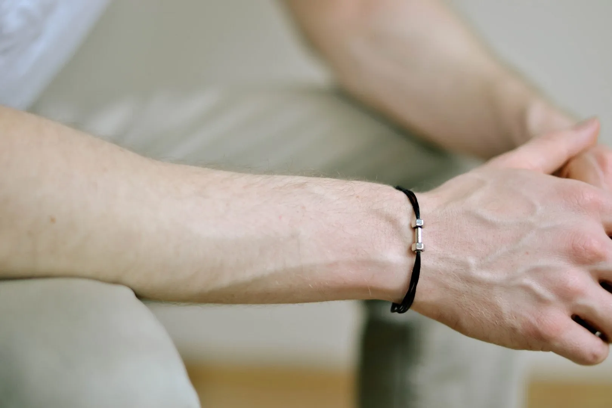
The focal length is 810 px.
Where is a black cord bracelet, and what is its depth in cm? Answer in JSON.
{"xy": [417, 250], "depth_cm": 43.2}
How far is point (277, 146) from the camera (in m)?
0.606
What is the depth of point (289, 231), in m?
0.426
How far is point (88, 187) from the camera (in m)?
0.386
